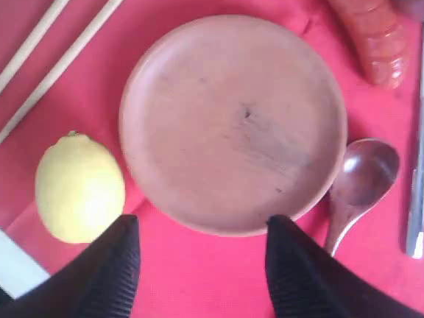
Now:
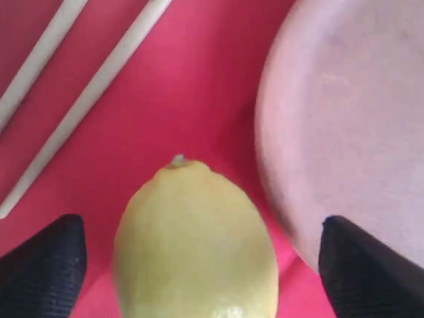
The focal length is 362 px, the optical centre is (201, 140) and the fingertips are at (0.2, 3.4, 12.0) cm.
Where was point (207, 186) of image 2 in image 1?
[84, 148]
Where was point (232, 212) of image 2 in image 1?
[97, 163]
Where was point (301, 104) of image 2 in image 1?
[146, 111]
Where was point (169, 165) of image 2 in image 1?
[66, 135]
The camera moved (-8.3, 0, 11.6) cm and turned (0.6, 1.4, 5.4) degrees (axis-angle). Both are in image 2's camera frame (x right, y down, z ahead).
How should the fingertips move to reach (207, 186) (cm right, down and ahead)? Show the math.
Match in image 1: (84, 148)
Lens distortion: small
With the camera's turn undone = (84, 148) rotated by (-0.6, -1.4, -5.4) degrees = (76, 163)
Disparity in x = 76 − 207 = -131 px
Pixels from centre = 76 − 201 = -125 px
Depth = (focal length × move right − pixels from centre × move ahead) / disparity = (362 × (-8.3) − (-125) × 11.6) / (-131) = (-3004.6 − (-1450)) / (-131) = -1554.6 / (-131) = 11.9 cm
Right of the camera = (x − centre x) × depth / focal length = (207 − 201) × 11.9 / 362 = 0.2 cm
Down from the camera = (y − centre y) × depth / focal length = (186 − 140) × 11.9 / 362 = 1.5 cm
From the fingertips = (right, down, depth) − fingertips = (0.2, 1.5, 11.9) − (0.2, 3.4, 12.0) = (0.0, -1.9, -0.1) cm
Would the fingertips close on that exact spot? no
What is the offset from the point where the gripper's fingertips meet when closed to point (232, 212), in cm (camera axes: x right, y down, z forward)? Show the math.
Match in image 1: (97, 163)
Lens distortion: small
With the camera's turn undone = (97, 163) rotated by (-0.6, -1.4, -5.4) degrees = (90, 177)
Disparity in x = 90 − 232 = -142 px
Pixels from centre = 90 − 201 = -111 px
Depth = (focal length × move right − pixels from centre × move ahead) / disparity = (362 × (-8.3) − (-111) × 11.6) / (-142) = (-3004.6 − (-1287.6)) / (-142) = -1717 / (-142) = 12.1 cm
Right of the camera = (x − centre x) × depth / focal length = (232 − 201) × 12.1 / 362 = 1.0 cm
Down from the camera = (y − centre y) × depth / focal length = (212 − 140) × 12.1 / 362 = 2.4 cm
From the fingertips = (right, down, depth) − fingertips = (1.0, 2.4, 12.1) − (0.2, 3.4, 12.0) = (0.8, -1.0, 0.1) cm
Would the fingertips close on that exact spot? yes
